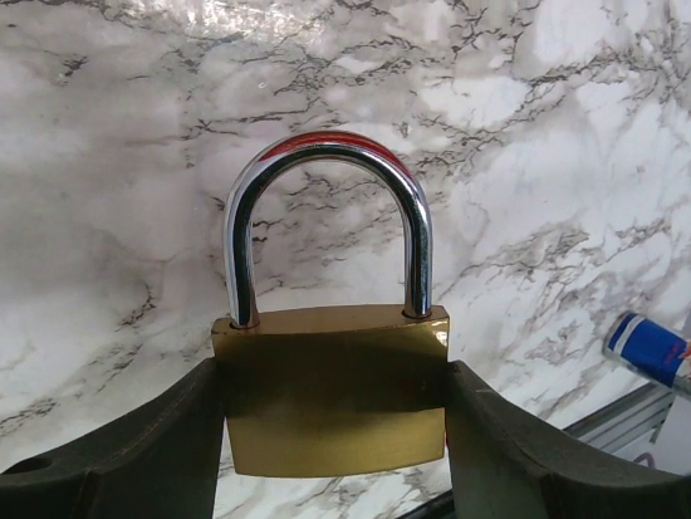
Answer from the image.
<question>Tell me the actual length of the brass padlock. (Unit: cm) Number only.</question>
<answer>9.9</answer>
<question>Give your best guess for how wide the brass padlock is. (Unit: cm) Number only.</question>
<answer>5.5</answer>
